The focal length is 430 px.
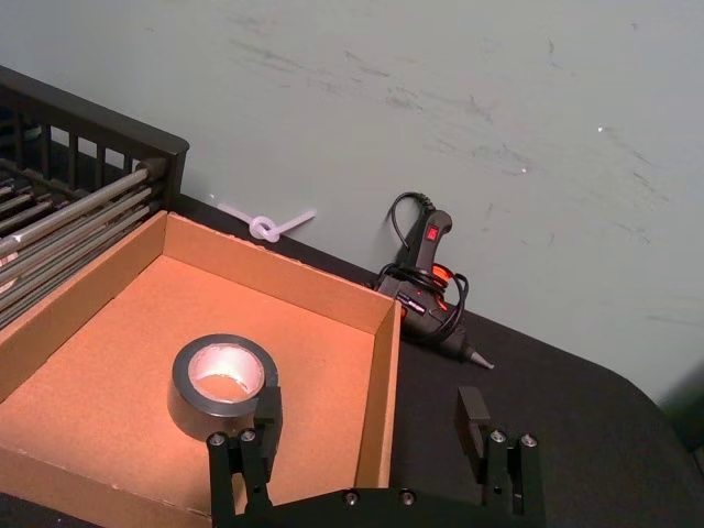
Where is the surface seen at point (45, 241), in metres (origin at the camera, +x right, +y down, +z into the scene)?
(-0.165, -0.016, 0.229)

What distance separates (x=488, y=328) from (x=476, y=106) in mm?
208

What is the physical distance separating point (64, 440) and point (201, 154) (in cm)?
28.2

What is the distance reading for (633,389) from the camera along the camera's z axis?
42.7cm

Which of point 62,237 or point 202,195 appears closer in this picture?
point 62,237

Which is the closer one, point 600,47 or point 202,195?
point 600,47

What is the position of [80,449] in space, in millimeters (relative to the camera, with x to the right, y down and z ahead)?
(-136, 89, 213)

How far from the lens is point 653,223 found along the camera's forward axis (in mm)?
365

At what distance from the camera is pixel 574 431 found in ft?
1.145

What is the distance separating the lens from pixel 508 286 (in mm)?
417

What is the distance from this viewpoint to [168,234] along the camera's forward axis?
13.45 inches

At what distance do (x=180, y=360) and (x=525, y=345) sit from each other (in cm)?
32.2

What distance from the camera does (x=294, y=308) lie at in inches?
13.95

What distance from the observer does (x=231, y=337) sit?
0.878 ft

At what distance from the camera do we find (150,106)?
40.3 cm

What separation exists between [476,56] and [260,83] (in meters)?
0.180

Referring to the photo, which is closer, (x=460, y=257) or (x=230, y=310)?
(x=230, y=310)

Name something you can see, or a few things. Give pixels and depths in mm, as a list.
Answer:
- silver tape [191, 405]: 224 mm
